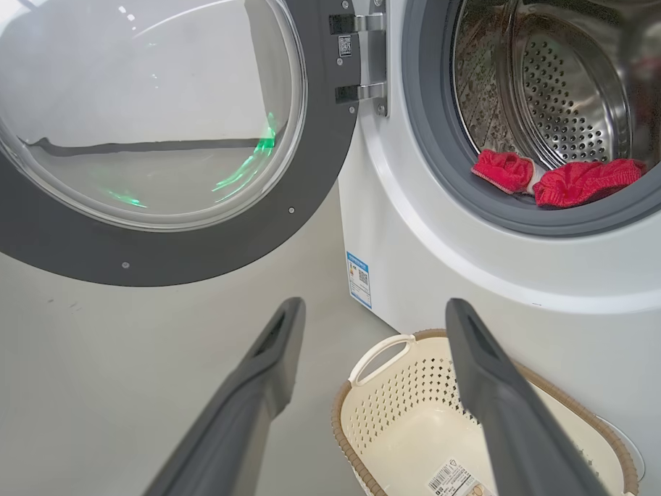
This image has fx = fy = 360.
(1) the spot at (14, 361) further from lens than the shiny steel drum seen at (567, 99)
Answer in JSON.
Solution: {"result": true}
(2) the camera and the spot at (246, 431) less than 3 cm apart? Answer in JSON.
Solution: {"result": false}
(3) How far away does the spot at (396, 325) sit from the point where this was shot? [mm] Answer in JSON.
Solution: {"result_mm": 644}
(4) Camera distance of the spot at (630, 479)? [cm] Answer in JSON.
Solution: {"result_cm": 29.0}
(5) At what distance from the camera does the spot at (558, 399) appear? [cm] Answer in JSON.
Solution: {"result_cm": 37.9}
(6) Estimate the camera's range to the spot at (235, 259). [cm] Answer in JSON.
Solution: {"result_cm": 48.3}
